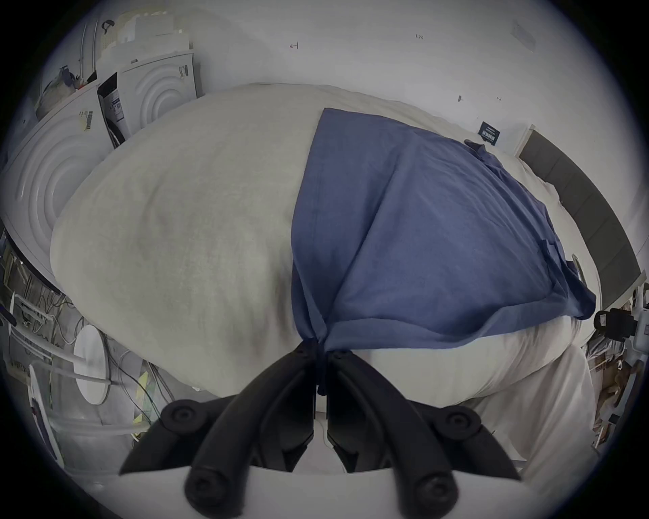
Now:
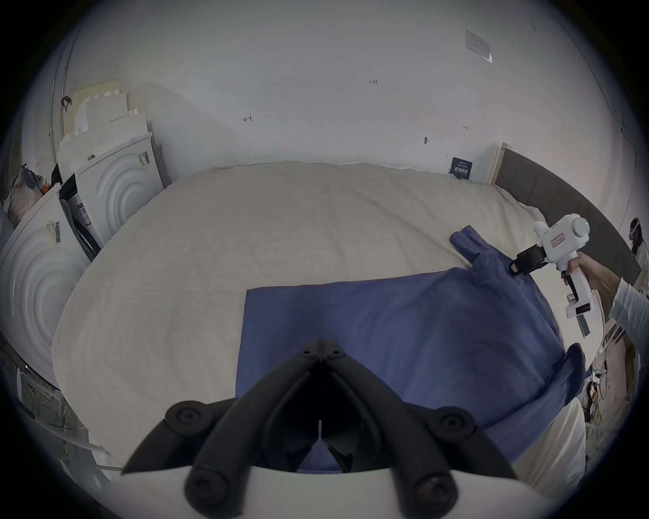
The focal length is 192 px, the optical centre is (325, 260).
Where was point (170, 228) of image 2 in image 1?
[218, 107]
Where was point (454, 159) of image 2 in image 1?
[484, 124]
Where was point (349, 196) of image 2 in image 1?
[388, 110]
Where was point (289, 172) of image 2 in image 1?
[332, 90]
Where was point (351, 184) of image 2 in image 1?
[389, 106]
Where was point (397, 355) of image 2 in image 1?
[438, 184]
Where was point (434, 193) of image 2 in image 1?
[461, 134]
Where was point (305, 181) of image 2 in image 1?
[347, 96]
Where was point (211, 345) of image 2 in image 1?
[267, 148]
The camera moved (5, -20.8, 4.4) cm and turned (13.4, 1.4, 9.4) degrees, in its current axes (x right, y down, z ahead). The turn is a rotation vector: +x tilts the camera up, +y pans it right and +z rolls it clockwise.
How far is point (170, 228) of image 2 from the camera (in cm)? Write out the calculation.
Match in image 1: (218, 107)
Lens distortion: too large to triangulate
Depth by eye ~ 43.5 cm
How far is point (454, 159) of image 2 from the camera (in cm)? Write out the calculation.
Match in image 1: (484, 124)
Lens distortion: too large to triangulate
Depth by eye ~ 92.1 cm
